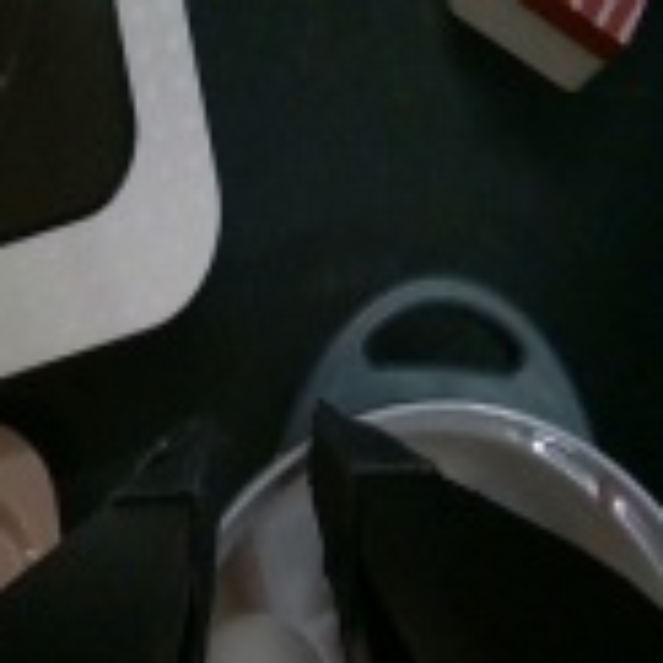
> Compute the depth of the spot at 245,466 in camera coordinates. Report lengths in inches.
8.6 inches
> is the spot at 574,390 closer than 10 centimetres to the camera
No
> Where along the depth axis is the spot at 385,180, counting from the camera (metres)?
0.229 metres
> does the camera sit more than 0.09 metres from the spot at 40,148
Yes
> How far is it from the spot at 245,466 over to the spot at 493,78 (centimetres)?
10.2 centimetres
